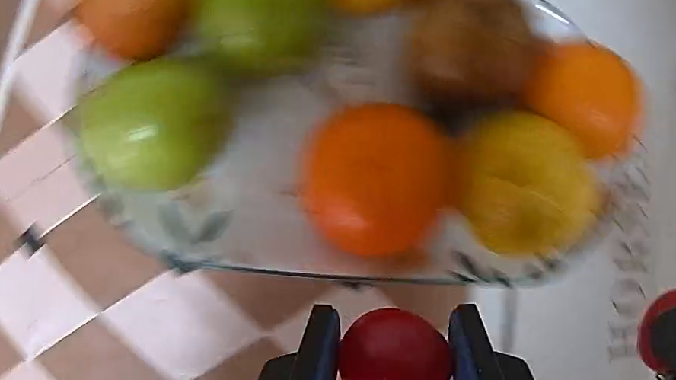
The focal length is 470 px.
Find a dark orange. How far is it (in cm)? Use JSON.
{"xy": [377, 164], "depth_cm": 17.1}
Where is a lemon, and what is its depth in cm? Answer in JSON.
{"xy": [529, 191], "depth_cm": 17.3}
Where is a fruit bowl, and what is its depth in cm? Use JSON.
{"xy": [237, 215], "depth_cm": 19.8}
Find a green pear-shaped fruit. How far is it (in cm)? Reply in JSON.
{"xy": [152, 126], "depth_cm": 15.1}
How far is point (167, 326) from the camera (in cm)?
19.4
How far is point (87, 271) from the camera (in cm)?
18.6
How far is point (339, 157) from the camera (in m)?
0.174
